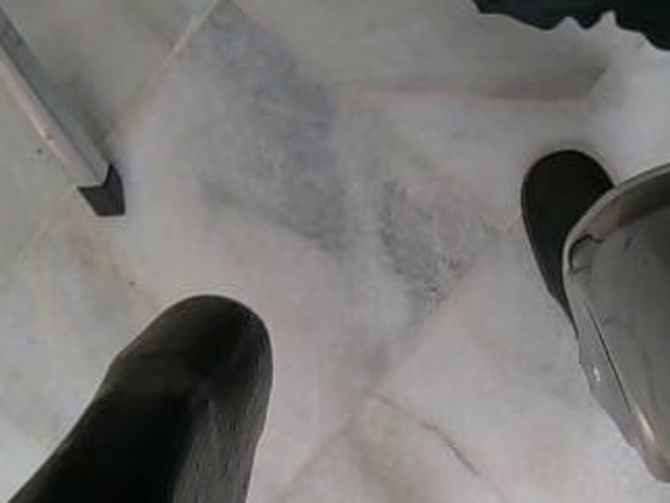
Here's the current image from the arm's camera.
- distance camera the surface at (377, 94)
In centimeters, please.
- about 57.9 cm
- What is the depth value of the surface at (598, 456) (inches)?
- about 22.6 in
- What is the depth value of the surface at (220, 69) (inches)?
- about 23.4 in
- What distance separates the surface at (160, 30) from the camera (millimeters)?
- about 598 mm
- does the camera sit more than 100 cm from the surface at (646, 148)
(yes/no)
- no
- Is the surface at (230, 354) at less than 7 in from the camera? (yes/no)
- yes
